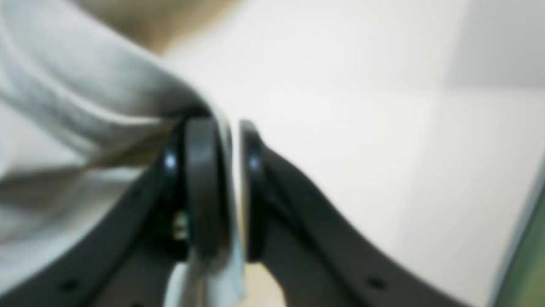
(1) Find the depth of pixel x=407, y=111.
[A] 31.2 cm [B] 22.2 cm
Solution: [B]
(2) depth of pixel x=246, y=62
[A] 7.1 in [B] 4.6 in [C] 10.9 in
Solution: [A]
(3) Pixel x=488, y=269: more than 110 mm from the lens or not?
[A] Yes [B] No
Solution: [A]
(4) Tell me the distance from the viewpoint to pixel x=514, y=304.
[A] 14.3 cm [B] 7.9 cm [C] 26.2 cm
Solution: [C]
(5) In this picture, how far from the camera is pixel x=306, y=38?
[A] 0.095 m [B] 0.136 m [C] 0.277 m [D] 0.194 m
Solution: [D]
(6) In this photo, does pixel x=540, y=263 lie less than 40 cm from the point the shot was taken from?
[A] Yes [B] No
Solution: [A]
